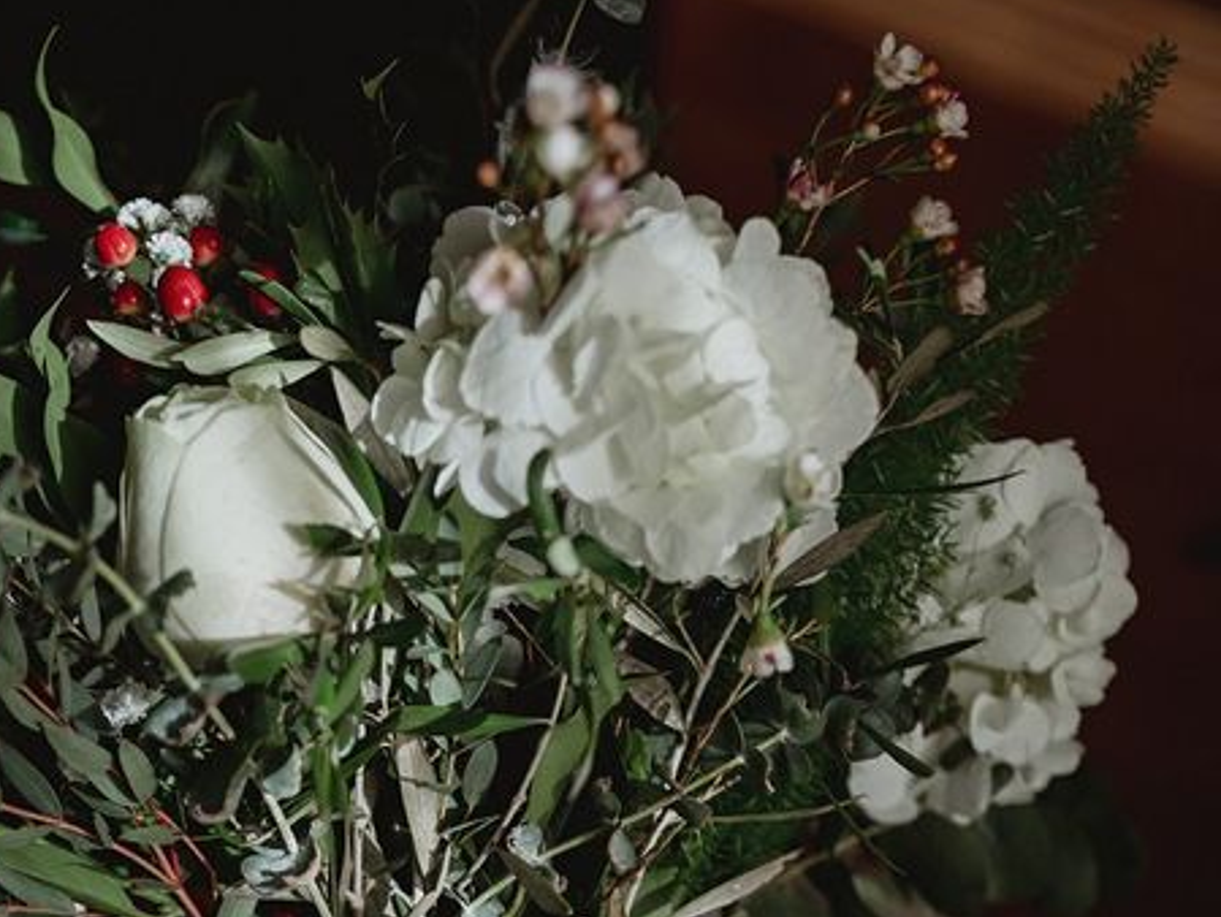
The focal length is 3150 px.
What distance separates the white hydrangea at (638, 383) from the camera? 83.3 cm
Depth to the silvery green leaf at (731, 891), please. 99.7 cm
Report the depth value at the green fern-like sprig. 95.9 cm
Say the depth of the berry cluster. 93.3 cm
